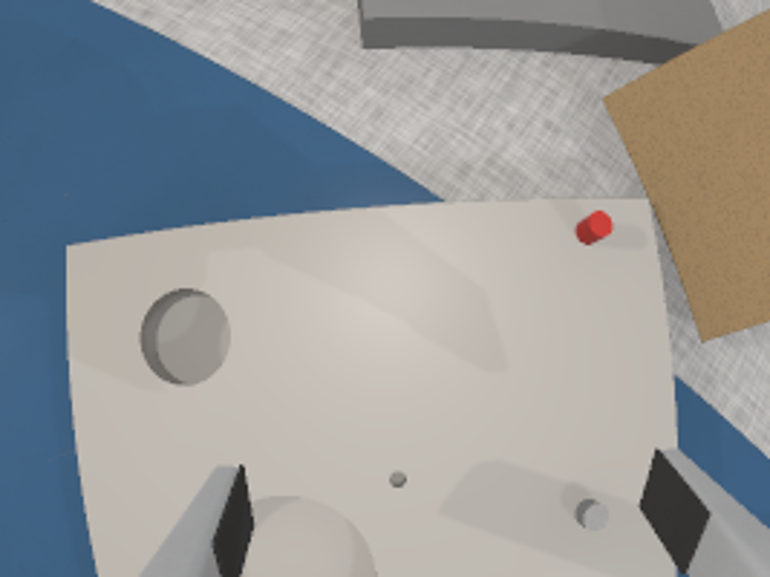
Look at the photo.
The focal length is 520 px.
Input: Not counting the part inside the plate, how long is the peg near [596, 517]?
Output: Approx. 0.006 m.
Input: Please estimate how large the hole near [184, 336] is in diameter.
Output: Approx. 0.028 m.
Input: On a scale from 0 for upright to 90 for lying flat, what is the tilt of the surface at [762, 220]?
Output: Approx. 39°.
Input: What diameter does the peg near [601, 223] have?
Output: Approx. 0.008 m.
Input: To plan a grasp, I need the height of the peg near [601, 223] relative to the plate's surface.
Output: Approx. 0.010 m.
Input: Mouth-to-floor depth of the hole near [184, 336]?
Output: Approx. 0.014 m.
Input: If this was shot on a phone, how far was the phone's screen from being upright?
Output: Approx. 80°.
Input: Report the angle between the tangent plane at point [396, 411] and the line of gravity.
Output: Approx. 90°.
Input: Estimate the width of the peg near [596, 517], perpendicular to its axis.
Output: Approx. 0.009 m.
